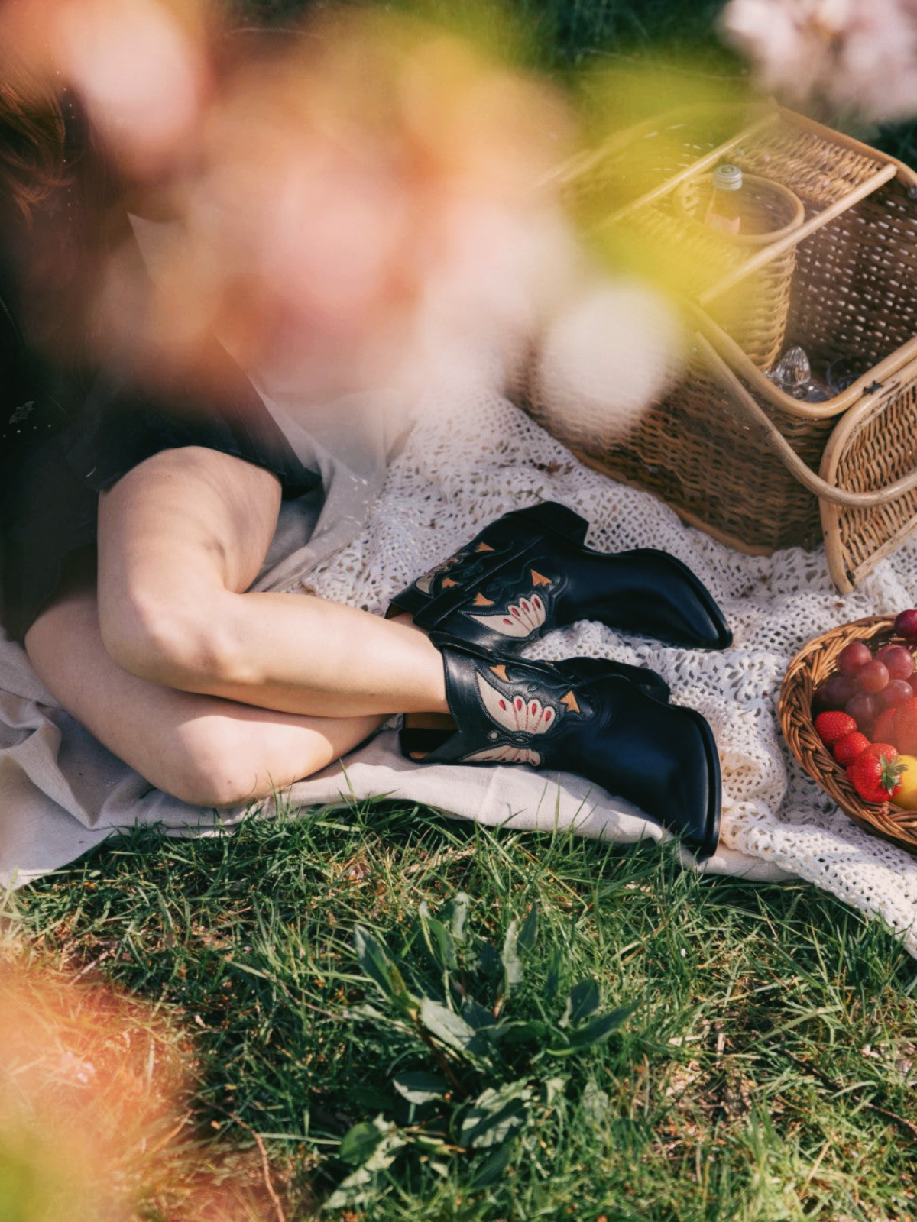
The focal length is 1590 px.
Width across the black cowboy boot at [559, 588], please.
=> 10.6 centimeters
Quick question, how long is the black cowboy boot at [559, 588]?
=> 27.0 centimeters
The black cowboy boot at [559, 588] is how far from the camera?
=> 137.1 centimeters
